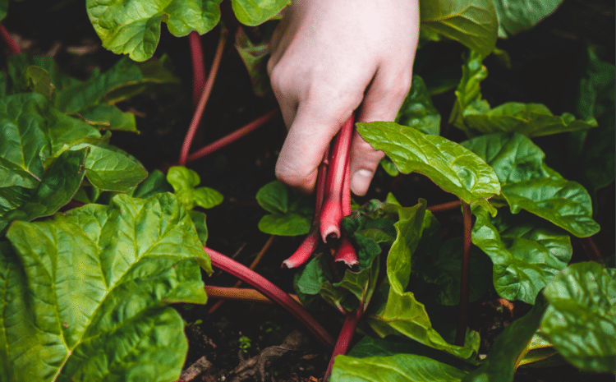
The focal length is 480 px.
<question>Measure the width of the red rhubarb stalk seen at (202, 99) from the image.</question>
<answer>0.008 m, roughly.</answer>
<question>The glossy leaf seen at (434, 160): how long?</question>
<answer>Probably 0.099 m.</answer>
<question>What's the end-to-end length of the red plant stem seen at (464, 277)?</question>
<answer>About 0.096 m, I think.</answer>
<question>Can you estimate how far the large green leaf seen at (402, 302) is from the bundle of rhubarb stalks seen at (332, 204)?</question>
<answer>The distance is about 0.084 m.</answer>
